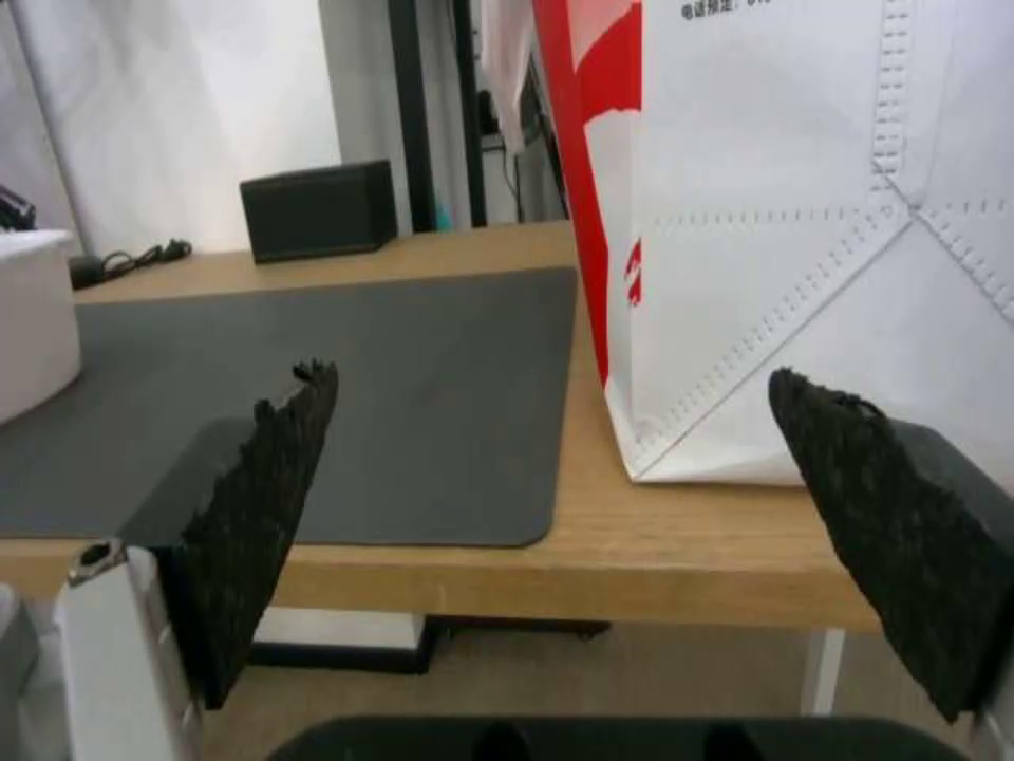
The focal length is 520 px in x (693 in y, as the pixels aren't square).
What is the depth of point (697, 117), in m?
0.212
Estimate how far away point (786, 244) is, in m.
0.208
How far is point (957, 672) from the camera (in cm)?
7.7
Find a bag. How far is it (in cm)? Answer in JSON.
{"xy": [790, 167], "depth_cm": 20.2}
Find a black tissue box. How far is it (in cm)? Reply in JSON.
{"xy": [336, 209], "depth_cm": 77.8}
